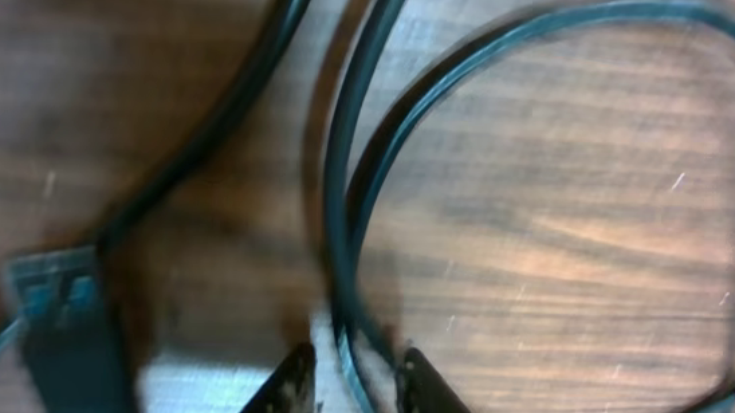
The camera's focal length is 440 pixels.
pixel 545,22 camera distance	86 millimeters.
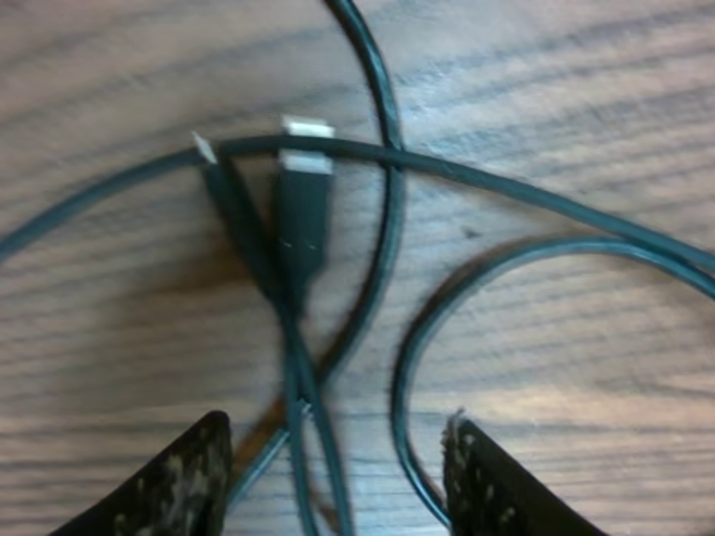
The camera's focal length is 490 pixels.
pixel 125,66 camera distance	120 millimeters.
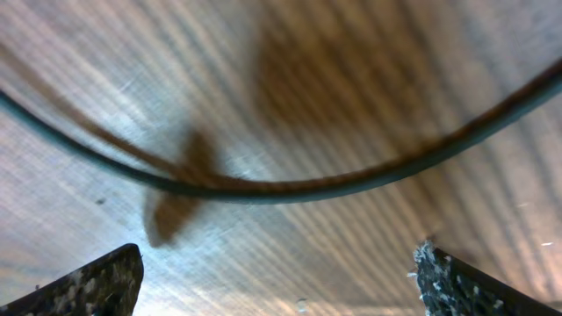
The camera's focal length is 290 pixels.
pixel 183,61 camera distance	71 millimeters.
